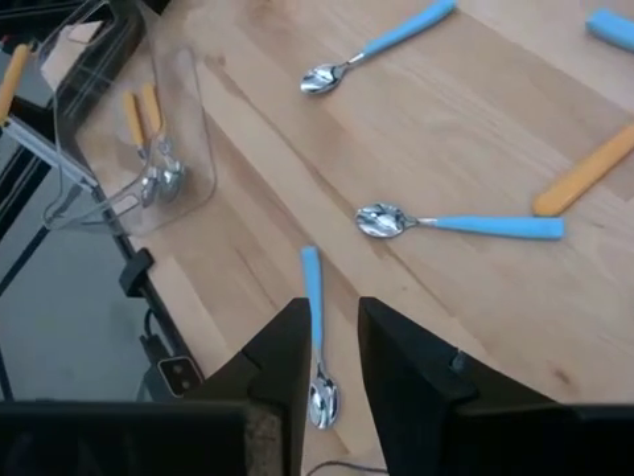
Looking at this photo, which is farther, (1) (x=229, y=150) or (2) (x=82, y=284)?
(2) (x=82, y=284)

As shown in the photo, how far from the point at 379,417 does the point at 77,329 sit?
2060 mm

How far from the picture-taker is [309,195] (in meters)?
0.418

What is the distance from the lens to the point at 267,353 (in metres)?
0.072

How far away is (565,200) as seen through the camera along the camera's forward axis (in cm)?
31.5

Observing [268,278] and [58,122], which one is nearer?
[268,278]

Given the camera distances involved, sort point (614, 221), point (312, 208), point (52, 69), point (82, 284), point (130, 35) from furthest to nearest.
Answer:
point (82, 284)
point (52, 69)
point (130, 35)
point (312, 208)
point (614, 221)

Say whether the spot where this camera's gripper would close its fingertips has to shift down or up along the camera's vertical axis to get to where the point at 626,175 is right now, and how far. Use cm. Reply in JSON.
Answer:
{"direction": "up", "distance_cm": 6.3}

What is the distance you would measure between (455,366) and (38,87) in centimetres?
72.0

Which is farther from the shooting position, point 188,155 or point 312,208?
point 188,155

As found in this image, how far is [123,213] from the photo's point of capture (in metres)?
0.538

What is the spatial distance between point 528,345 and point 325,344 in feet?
0.532

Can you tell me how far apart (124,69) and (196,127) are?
0.184m

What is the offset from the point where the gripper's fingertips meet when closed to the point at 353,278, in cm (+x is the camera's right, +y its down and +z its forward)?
(2.8, 1.7, 27.4)

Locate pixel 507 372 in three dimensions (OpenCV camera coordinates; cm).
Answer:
(13.8, 9.8, 31.7)

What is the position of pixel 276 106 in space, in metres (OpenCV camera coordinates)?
(-0.044, -0.140, 0.455)

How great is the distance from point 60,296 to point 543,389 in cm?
211.2

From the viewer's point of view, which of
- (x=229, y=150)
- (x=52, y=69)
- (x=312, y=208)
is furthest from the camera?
(x=52, y=69)

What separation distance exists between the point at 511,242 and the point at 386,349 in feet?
0.923

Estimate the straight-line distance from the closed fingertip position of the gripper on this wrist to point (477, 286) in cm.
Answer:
25.7

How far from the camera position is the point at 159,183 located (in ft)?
1.636

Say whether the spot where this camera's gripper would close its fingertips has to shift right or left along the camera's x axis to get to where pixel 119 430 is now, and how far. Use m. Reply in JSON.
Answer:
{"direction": "left", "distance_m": 0.020}

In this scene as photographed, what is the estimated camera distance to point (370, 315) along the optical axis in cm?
9.6

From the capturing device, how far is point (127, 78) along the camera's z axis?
580 mm

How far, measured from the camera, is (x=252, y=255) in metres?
0.436

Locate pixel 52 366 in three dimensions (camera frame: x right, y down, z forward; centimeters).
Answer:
(-120.8, 58.8, 185.2)

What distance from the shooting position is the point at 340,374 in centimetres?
37.4
